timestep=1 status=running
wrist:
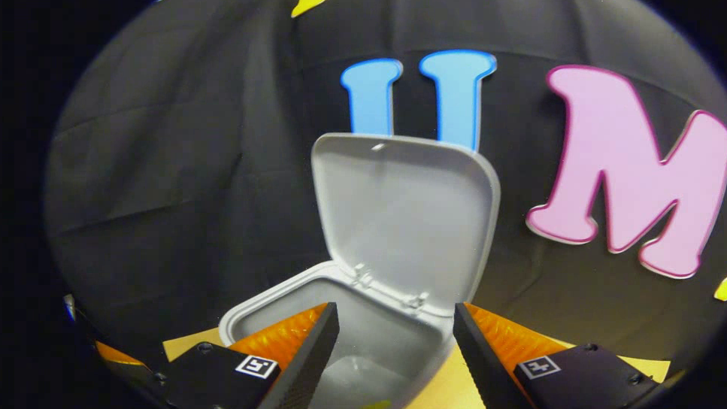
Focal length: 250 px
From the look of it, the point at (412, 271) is 8.7 inches from the camera.
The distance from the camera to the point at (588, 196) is 9.0 inches.
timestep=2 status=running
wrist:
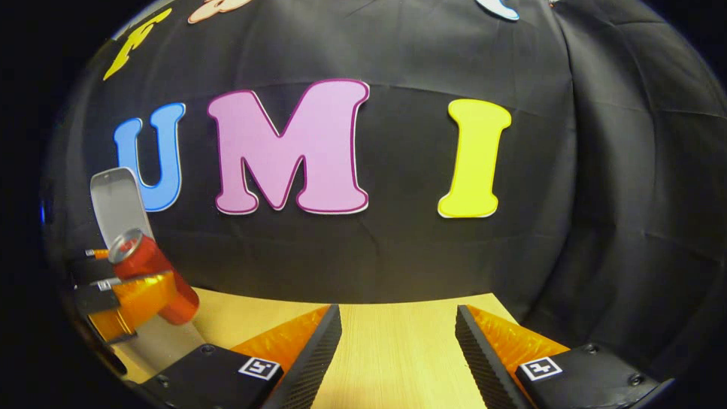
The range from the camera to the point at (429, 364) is 14.8 inches.
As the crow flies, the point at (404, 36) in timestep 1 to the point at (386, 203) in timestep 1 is 15.4 inches.
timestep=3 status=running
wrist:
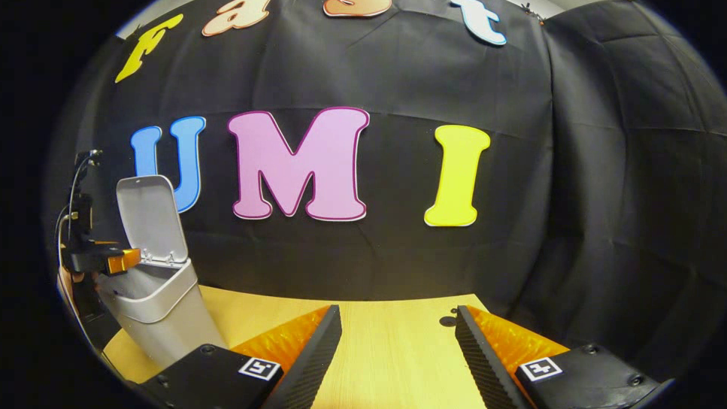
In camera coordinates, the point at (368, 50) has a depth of 20.8 inches.
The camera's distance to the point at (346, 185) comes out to 23.0 inches.
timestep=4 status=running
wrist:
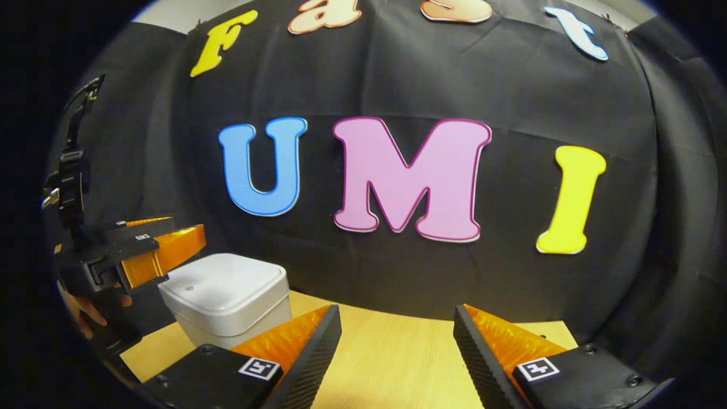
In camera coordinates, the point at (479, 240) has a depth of 20.0 inches.
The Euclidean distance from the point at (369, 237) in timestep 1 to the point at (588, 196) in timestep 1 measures 12.5 inches.
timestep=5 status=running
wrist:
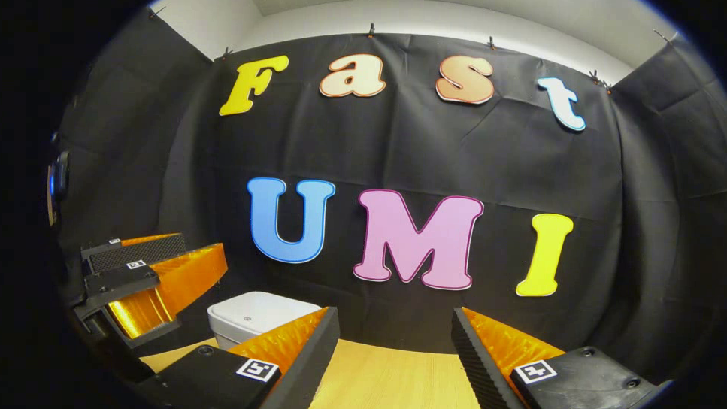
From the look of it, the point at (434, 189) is 26.4 inches from the camera.
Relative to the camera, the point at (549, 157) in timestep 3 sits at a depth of 24.4 inches.
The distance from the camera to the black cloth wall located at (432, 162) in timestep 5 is 26.9 inches.
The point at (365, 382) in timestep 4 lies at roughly 14.8 inches from the camera.
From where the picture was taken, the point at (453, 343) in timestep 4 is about 19.7 inches away.
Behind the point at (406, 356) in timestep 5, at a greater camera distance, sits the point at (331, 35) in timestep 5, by 6.0 inches.
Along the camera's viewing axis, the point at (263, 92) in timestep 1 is 23.2 inches out.
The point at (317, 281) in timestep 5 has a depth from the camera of 29.0 inches.
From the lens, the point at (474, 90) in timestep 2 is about 17.9 inches away.
